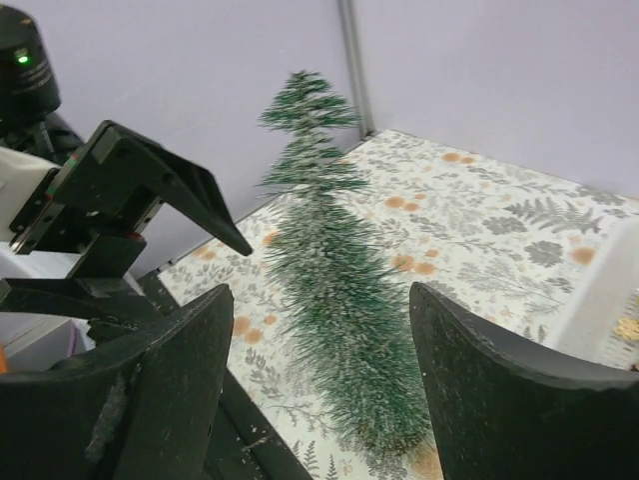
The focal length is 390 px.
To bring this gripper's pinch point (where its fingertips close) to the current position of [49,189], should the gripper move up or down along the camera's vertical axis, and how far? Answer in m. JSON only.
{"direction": "up", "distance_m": 0.052}

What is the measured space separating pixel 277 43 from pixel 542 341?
78.1 centimetres

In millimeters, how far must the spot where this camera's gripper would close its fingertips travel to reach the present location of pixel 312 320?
185

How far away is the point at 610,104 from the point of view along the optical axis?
0.632m

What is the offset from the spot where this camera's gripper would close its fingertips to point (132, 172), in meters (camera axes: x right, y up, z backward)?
(-0.117, 0.064, -0.092)

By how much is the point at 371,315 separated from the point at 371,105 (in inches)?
34.55

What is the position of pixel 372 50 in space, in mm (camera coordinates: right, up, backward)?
(121, 475, -954)

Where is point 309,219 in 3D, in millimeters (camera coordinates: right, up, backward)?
(-11, 18, -293)

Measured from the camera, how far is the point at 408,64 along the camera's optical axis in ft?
2.940

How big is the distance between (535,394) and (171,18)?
0.850 metres

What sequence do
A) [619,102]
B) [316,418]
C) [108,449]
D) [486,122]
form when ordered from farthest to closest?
1. [486,122]
2. [619,102]
3. [316,418]
4. [108,449]

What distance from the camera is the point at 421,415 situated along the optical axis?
15.99 inches

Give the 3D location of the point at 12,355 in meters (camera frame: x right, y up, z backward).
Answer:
(-0.581, -0.207, -0.722)

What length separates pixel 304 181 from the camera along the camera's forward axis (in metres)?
0.286

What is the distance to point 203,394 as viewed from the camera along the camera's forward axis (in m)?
0.114

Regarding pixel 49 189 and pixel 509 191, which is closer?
pixel 49 189

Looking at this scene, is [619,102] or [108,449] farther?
[619,102]

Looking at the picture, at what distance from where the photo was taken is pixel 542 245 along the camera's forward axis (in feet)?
2.133

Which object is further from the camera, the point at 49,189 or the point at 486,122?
the point at 486,122

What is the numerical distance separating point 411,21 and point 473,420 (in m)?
0.910

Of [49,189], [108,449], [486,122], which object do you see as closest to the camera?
[108,449]

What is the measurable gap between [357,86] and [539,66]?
0.471 metres

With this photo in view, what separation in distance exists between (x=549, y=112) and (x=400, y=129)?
15.48 inches

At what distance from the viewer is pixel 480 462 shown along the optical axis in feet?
0.274

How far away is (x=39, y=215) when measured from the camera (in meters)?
0.240

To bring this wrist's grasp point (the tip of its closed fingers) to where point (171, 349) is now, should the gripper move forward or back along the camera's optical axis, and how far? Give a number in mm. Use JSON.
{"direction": "back", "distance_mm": 58}

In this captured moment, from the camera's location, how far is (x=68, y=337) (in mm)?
733
